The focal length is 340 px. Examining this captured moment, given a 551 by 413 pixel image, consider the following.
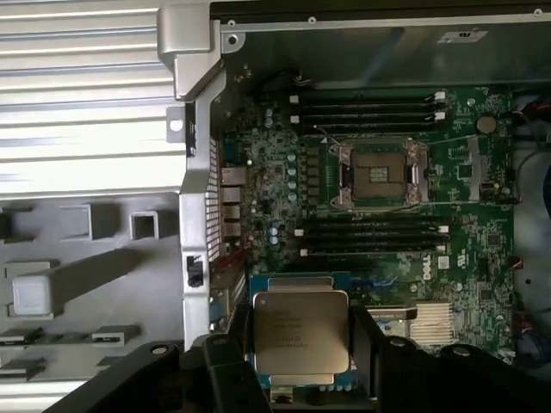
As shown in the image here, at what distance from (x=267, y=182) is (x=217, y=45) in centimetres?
17.1

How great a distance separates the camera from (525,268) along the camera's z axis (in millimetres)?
373

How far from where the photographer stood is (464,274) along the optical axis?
362mm

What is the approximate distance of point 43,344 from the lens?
14.03 inches

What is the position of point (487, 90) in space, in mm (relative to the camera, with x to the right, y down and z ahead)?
(226, -127, 357)

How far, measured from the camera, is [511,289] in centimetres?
36.0

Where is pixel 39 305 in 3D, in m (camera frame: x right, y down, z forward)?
(-0.171, 0.069, 0.242)

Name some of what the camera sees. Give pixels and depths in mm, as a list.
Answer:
- green motherboard [473,224]: 359 mm
- cpu [300,331]: 135 mm
- dark metal-framed socket [380,174]: 358 mm

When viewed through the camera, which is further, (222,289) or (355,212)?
(355,212)

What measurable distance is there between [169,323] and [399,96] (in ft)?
1.167

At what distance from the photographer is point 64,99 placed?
38.2 centimetres

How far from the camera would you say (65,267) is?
10.88 inches

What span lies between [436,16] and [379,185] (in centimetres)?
17.7

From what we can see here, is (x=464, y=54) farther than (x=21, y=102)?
No

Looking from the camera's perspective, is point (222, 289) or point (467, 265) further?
point (467, 265)

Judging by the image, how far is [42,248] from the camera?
38.1cm

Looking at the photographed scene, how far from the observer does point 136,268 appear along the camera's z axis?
38.2 cm

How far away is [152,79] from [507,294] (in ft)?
1.492
